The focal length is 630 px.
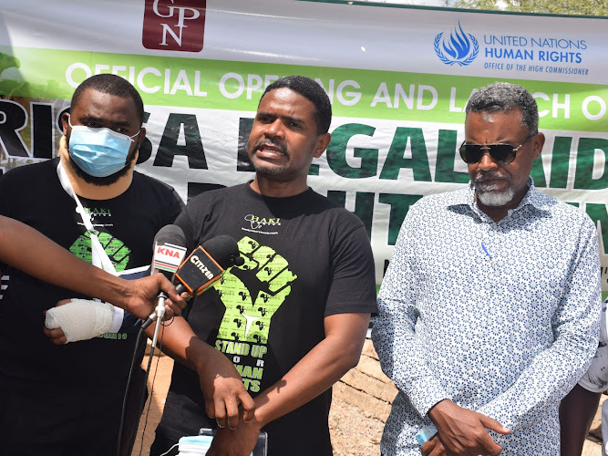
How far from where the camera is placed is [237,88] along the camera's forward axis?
4.38 meters

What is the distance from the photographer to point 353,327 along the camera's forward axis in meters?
2.27

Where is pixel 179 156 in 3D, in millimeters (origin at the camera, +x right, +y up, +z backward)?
(-865, 496, -4415)

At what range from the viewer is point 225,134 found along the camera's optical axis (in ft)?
14.4

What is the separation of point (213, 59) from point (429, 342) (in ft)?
8.94

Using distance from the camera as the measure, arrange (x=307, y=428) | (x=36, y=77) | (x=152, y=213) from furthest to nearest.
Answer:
(x=36, y=77) > (x=152, y=213) > (x=307, y=428)

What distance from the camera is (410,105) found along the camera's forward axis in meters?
4.40

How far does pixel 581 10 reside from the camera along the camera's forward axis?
1041cm

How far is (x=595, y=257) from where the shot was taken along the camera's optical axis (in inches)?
97.7

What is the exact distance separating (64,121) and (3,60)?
1.84 m

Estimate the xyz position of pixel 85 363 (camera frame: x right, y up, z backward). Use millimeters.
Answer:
(-890, -551, -2599)

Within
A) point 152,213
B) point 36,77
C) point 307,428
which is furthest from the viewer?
point 36,77

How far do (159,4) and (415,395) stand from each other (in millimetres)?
3230

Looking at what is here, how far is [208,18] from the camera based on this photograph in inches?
172

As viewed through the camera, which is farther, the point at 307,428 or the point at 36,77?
the point at 36,77

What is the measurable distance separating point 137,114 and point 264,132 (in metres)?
0.68

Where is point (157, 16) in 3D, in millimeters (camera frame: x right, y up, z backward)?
(-997, 1434, -4331)

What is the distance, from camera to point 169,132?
4.38m

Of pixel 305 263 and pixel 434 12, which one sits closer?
pixel 305 263

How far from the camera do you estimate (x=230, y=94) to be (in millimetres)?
4385

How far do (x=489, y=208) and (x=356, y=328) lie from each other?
83 cm

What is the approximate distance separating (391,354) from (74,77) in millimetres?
3028

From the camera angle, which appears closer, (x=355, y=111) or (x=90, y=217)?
(x=90, y=217)
